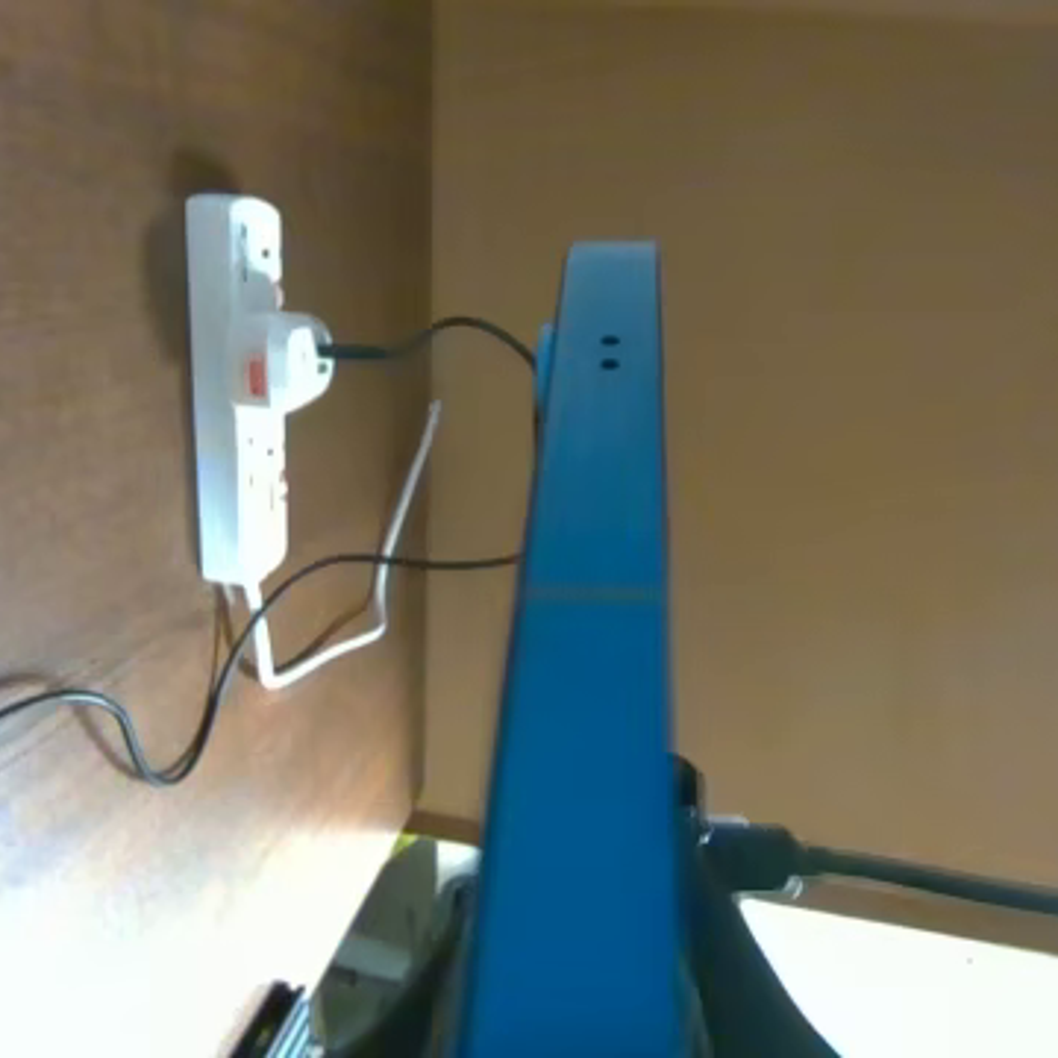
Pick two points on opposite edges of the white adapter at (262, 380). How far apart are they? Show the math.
Physical span ~ 20.3 cm
Endpoints: (256, 202), (269, 572)
Span in pixels = sqrt((269 - 256)**2 + (572 - 202)**2) = 370 px
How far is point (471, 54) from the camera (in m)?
0.822
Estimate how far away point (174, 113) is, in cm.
45.7
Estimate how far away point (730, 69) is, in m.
0.794
